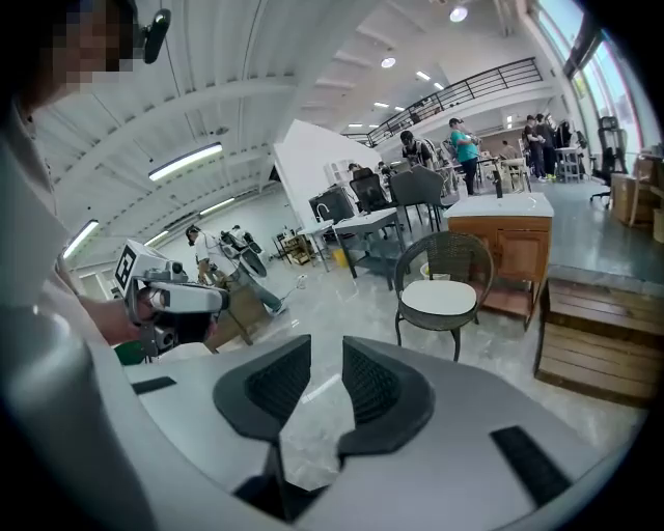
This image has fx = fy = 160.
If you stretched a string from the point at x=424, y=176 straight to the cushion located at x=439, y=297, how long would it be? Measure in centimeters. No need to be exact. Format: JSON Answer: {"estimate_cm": 107}
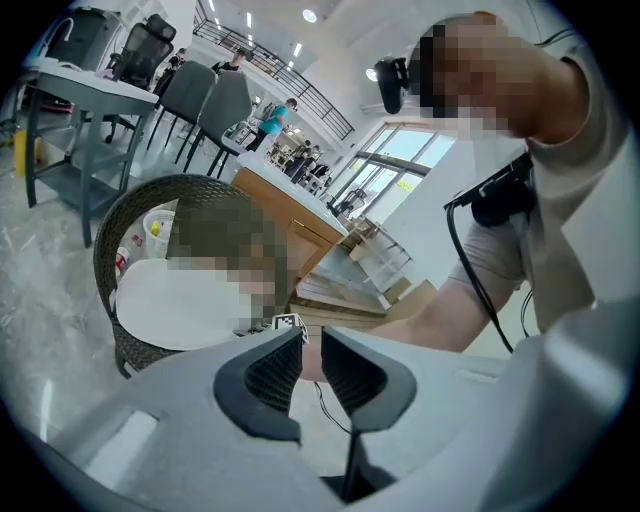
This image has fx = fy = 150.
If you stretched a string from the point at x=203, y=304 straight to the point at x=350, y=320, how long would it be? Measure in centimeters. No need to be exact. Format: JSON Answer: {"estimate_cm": 141}
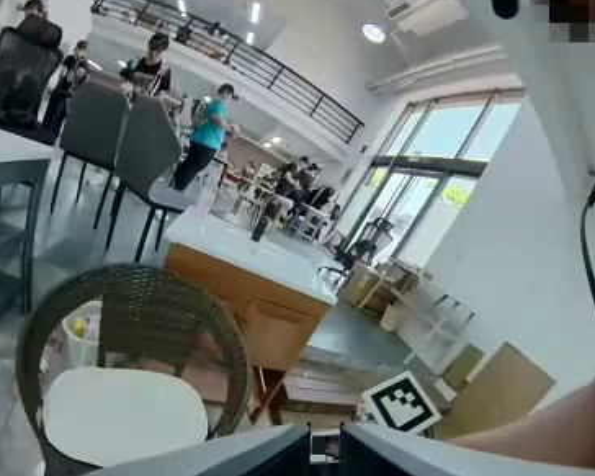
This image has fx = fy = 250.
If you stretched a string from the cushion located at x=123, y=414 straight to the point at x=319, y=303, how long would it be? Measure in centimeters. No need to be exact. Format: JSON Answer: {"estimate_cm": 69}
